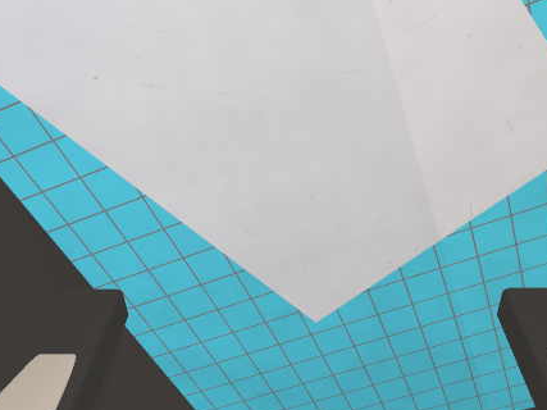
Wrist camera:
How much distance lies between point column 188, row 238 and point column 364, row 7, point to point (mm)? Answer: Around 229 millimeters
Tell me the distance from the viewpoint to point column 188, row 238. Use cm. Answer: Around 44.9 centimeters
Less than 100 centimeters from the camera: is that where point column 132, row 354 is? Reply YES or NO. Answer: NO
